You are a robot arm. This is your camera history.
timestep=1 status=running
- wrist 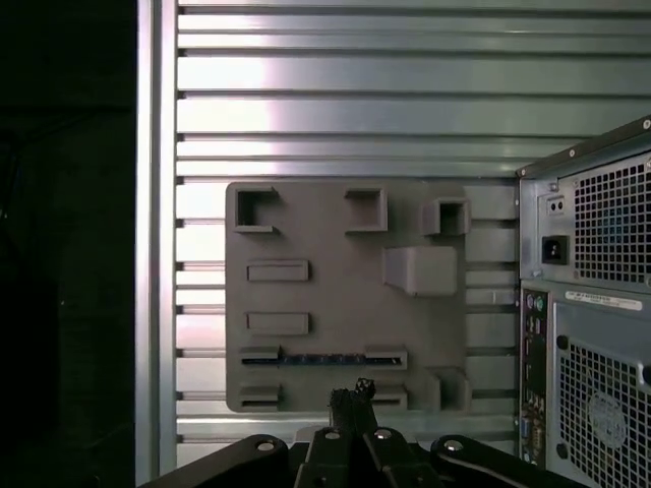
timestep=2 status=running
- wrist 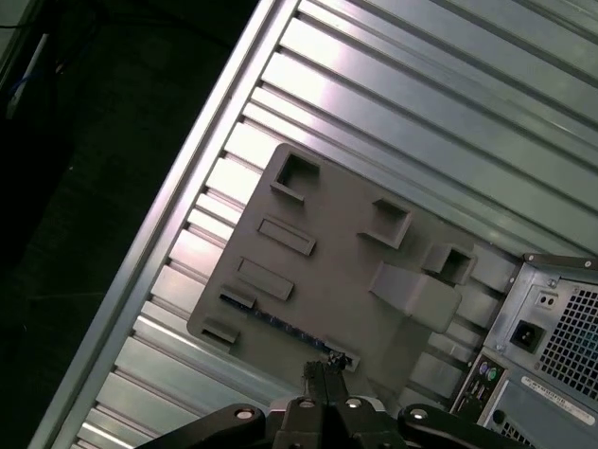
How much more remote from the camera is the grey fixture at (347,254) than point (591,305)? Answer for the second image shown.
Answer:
With point (591,305) set to zero depth, the grey fixture at (347,254) sits at 8.2 centimeters.
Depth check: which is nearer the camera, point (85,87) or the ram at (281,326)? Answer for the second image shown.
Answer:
Between point (85,87) and the ram at (281,326), the lens is nearest to the ram at (281,326).
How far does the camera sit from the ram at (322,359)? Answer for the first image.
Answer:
The camera's distance to the ram at (322,359) comes out to 35.2 centimeters.
